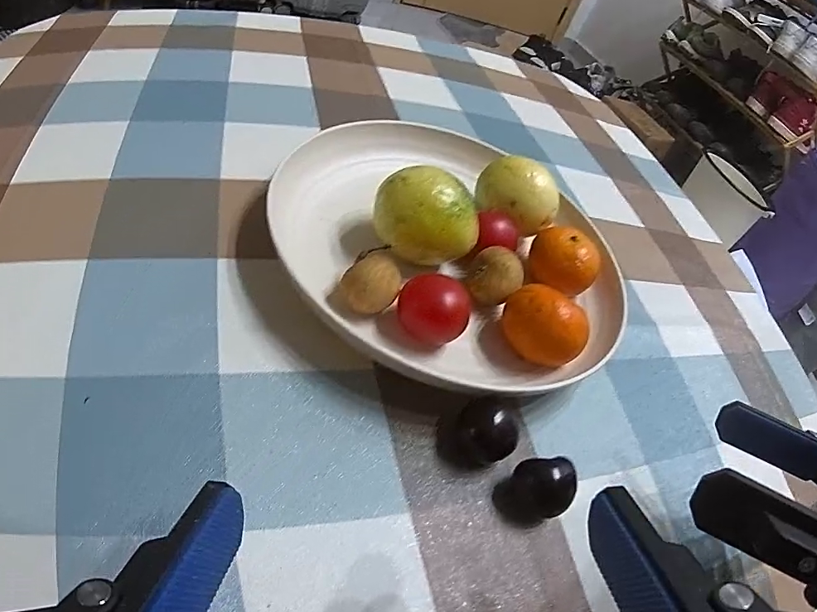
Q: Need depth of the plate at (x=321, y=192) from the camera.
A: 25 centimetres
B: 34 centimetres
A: B
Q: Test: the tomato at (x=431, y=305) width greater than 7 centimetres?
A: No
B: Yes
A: A
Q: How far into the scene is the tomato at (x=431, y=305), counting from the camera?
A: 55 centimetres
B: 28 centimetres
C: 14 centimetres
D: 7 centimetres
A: B
